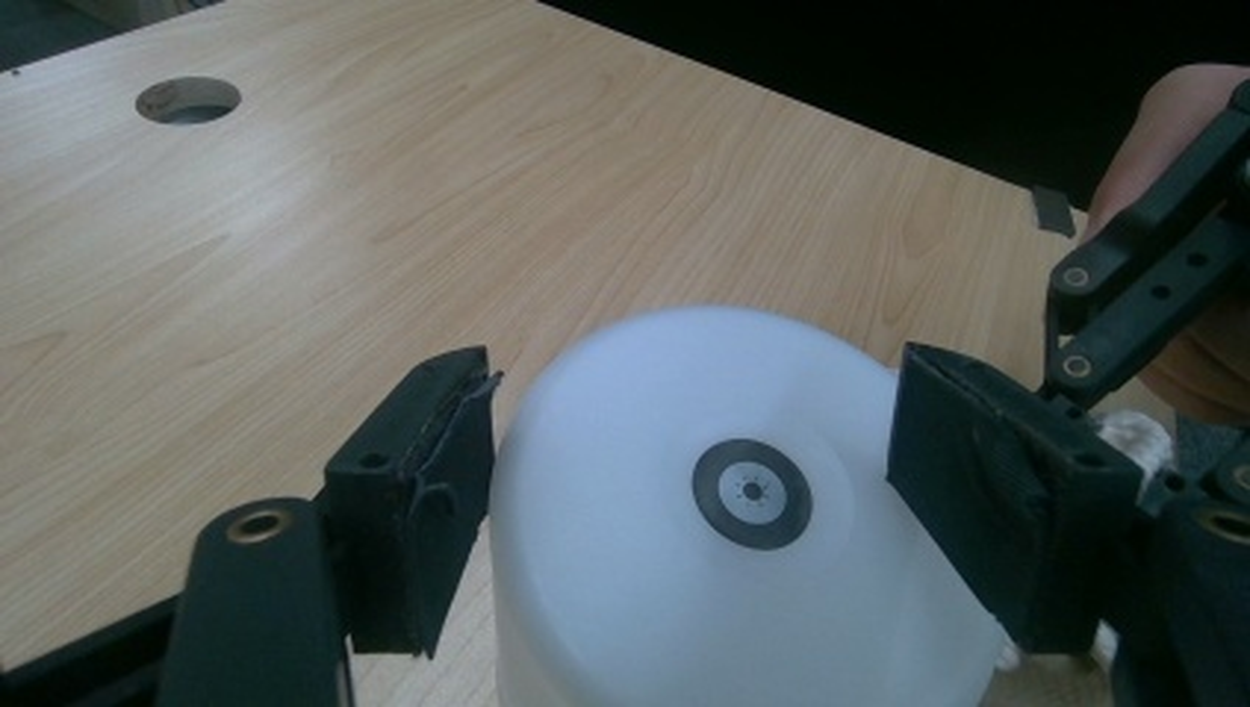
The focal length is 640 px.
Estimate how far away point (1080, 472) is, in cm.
6.3
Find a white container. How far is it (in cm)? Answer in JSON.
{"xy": [770, 593], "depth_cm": 7.8}
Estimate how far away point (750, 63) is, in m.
0.549
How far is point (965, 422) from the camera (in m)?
0.078
